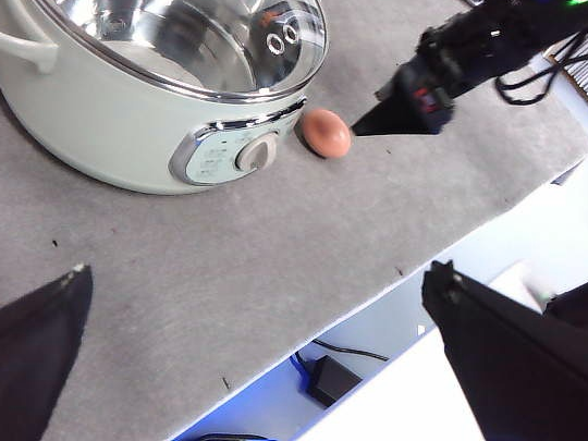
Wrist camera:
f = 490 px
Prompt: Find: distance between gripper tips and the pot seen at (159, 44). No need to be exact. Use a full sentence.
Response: The distance from the fingertips to the pot is 40 cm.

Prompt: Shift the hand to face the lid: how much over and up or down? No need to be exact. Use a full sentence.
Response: Getting the TCP in line with the lid takes 5 cm to the left and 6 cm up.

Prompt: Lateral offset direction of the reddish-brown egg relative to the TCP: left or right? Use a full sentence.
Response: Relative to my fingers, the reddish-brown egg is on my right.

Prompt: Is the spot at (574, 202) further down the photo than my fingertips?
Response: No.

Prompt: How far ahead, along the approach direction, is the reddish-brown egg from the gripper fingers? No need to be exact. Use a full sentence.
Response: For the fingertips to be even with the reddish-brown egg, the arm must advance 39 cm.

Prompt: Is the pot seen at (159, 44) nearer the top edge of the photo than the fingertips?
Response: Yes.

